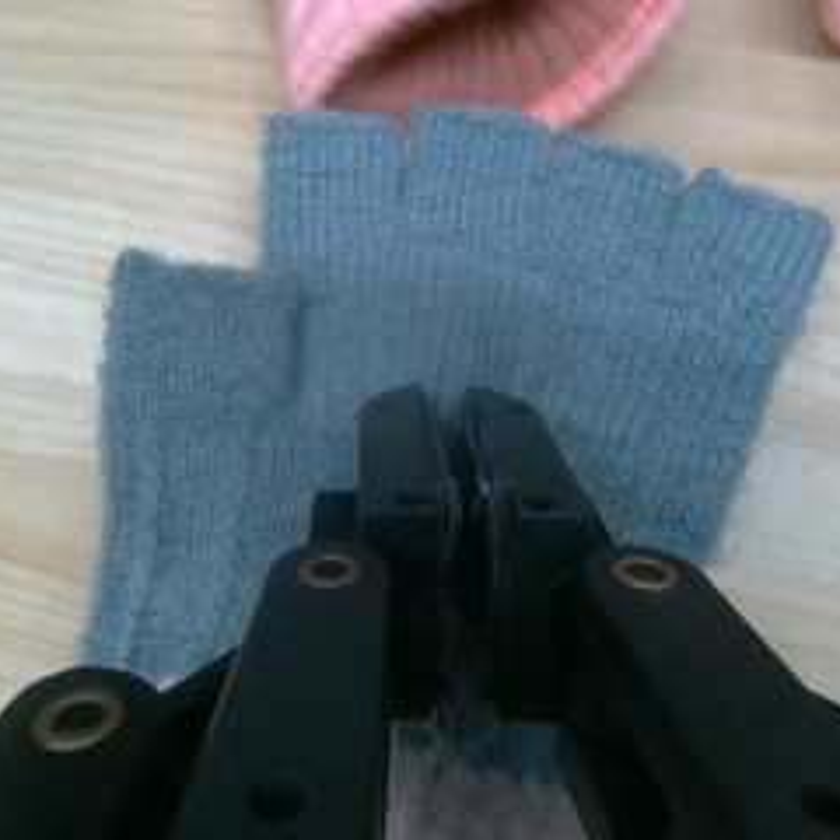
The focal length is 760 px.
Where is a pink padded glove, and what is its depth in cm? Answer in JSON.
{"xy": [533, 57], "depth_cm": 16.7}
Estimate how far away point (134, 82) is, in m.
0.20
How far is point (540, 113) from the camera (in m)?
0.17
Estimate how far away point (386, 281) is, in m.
0.14
